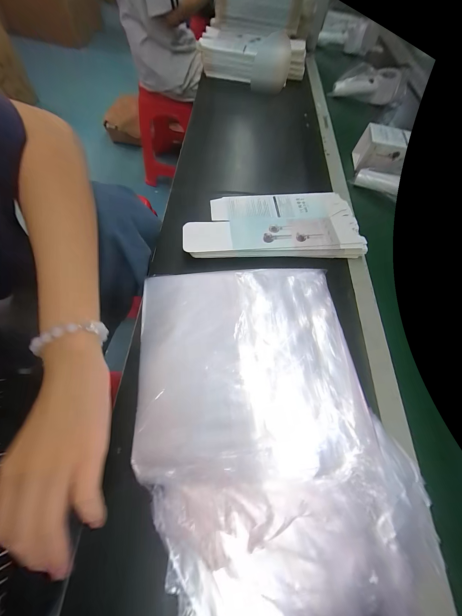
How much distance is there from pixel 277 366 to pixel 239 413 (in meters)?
0.063

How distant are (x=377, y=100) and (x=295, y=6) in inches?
11.18

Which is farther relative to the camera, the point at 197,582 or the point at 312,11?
the point at 312,11

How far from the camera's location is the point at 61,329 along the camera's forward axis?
19.0 cm

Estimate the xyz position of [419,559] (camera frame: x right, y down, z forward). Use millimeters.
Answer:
(169, 226, 203)

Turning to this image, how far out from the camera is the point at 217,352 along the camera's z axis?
0.255 meters

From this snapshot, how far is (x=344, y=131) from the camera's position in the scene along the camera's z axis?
627 millimetres

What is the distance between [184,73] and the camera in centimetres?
84.5

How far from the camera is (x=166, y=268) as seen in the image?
12.99 inches

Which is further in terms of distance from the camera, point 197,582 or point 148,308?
point 148,308

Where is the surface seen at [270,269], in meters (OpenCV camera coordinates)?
(0.056, -0.054, 0.320)

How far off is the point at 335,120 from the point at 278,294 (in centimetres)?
63.0

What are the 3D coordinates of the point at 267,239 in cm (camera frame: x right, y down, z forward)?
(5.4, -10.2, 33.9)

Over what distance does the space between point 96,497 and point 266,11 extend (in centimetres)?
86.1

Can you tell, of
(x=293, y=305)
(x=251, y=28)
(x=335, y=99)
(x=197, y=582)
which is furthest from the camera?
(x=335, y=99)

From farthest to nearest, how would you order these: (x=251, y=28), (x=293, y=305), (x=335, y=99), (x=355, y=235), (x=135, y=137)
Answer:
(x=135, y=137)
(x=335, y=99)
(x=251, y=28)
(x=355, y=235)
(x=293, y=305)

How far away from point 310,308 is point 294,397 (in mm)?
121

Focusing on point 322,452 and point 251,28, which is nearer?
point 322,452

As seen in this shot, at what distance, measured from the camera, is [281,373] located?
9.67 inches

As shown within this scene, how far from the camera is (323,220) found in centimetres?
35.7

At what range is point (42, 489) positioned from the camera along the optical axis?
0.161m

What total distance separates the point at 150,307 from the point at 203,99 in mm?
621

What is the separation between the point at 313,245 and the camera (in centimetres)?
33.6
